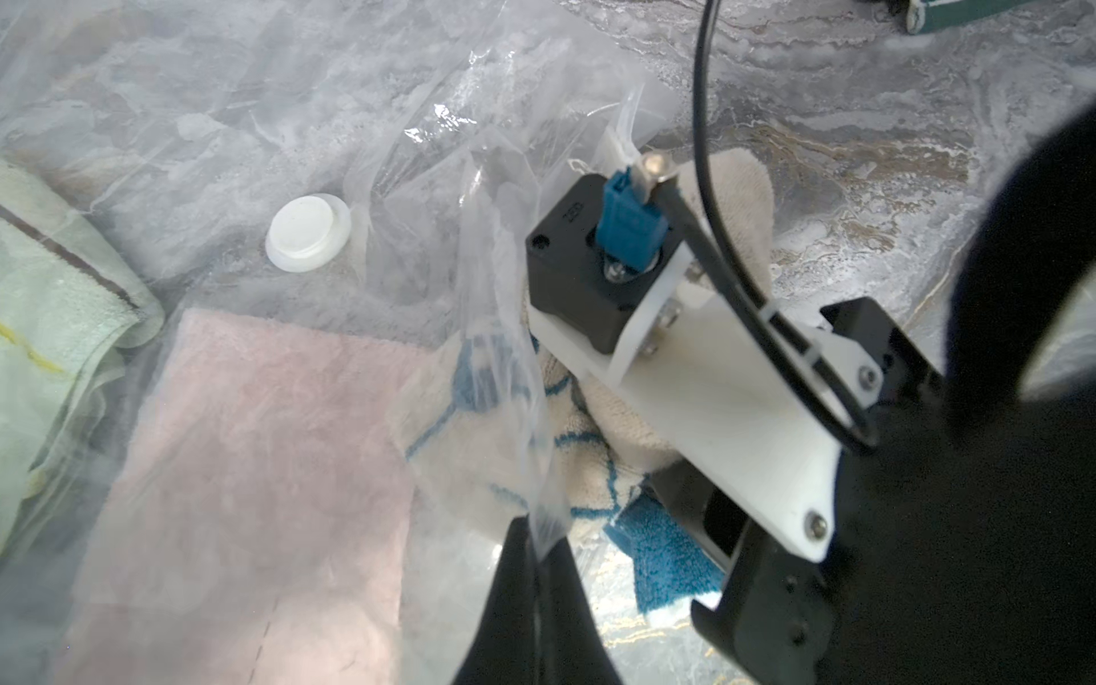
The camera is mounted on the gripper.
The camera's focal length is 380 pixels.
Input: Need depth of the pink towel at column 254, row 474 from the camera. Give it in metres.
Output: 0.233 m
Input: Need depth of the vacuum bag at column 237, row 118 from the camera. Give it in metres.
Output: 0.271 m
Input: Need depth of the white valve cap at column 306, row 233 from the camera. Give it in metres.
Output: 0.254 m
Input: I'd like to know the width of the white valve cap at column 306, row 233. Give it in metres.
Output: 0.060 m
